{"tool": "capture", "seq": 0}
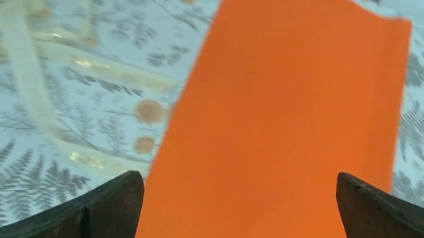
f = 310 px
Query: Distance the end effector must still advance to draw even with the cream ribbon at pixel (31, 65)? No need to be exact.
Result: Looks like 0.19 meters.
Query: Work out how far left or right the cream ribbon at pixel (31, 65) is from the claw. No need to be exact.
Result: My estimate is 0.22 meters to the left.
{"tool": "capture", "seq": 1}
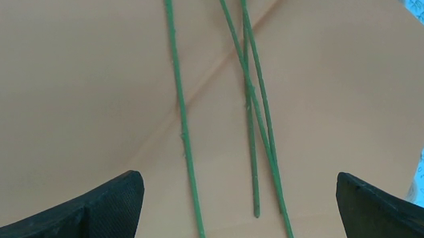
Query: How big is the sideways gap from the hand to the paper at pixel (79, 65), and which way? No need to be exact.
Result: 0.15 meters to the left, approximately.
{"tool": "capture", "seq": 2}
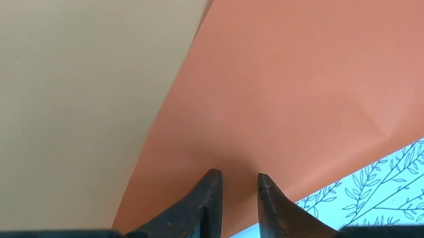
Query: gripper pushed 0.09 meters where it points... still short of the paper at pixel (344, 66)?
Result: No.
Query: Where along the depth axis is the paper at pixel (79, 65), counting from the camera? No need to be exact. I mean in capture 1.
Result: It's roughly 0.29 meters from the lens.
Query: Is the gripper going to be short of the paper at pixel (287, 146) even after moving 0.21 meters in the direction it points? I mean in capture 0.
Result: No.
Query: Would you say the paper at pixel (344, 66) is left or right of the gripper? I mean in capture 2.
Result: For the paper at pixel (344, 66), it's right.
